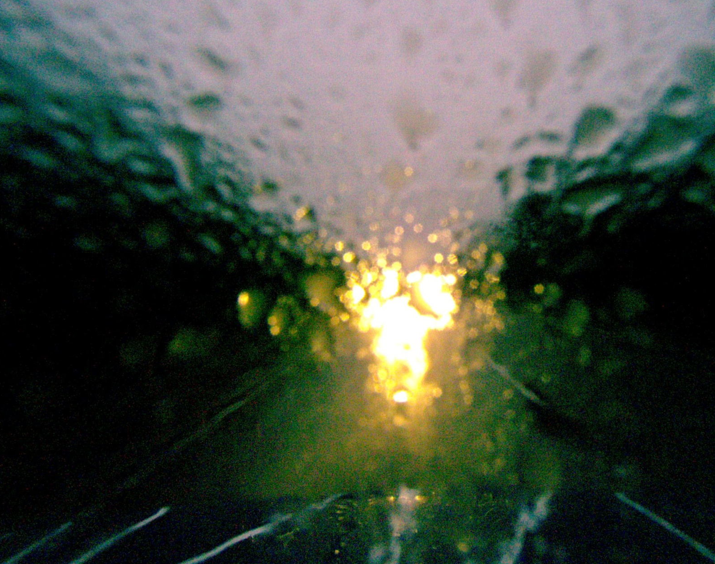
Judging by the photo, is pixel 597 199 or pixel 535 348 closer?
pixel 535 348

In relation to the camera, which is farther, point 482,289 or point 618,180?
point 482,289

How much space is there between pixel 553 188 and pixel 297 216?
28967 mm

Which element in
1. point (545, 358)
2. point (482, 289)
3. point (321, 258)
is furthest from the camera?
point (482, 289)

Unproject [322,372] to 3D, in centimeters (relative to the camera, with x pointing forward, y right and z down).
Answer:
(801, -66, 174)

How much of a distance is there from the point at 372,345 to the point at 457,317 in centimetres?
889

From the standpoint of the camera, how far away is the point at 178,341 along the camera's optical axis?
44.0ft

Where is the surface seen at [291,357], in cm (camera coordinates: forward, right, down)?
(1015, -157, 182)

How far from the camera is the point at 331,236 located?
49.2m

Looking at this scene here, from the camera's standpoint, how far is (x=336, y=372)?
7.94m

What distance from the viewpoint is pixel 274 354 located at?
33.7 ft

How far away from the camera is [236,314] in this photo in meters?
17.9

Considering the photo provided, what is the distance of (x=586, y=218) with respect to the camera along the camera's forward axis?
22.3m

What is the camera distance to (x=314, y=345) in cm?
1206

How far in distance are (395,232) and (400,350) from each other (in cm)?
679

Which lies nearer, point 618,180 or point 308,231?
point 618,180

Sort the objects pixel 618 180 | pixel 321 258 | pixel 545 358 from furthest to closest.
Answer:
pixel 321 258 > pixel 618 180 > pixel 545 358

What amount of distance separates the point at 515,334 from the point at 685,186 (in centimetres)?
1126

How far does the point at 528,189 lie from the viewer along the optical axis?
107 feet

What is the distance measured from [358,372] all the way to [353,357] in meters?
1.60

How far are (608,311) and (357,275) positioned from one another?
38611mm

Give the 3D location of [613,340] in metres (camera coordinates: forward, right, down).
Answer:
(9.71, 6.50, 1.51)

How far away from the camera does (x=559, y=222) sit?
2577cm
